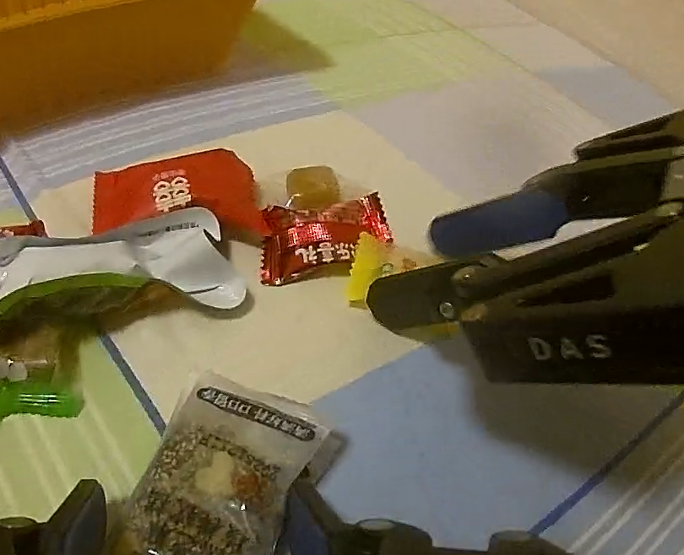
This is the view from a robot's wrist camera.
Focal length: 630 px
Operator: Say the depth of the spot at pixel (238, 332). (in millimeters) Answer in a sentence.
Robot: The distance from the camera to the spot at pixel (238, 332) is 212 millimeters.
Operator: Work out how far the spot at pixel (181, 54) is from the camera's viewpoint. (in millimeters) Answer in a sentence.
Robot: The camera sees the spot at pixel (181, 54) at a depth of 325 millimeters.
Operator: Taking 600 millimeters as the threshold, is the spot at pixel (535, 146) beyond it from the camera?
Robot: no
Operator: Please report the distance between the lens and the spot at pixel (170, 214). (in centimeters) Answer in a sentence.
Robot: Along the camera's viewing axis, the spot at pixel (170, 214) is 22.0 centimeters out.
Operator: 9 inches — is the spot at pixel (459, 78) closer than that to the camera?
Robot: no
